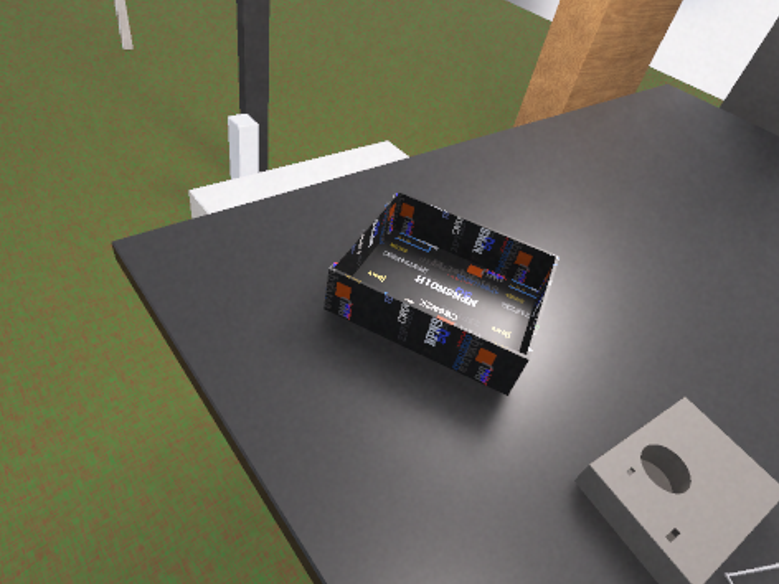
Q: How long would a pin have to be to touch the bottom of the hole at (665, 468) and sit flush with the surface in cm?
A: 2.9
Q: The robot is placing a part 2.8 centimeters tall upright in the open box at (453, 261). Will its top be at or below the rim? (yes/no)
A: Yes.
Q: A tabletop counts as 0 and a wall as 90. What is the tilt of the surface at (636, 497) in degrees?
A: 0
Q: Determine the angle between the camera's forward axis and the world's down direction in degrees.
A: 45
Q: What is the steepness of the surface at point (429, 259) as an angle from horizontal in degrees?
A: 0
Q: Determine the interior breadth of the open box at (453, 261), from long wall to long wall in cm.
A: 16.8
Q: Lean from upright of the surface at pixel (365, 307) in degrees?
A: 0
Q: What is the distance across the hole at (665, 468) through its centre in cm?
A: 4.4
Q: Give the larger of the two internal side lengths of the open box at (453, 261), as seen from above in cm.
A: 20.6
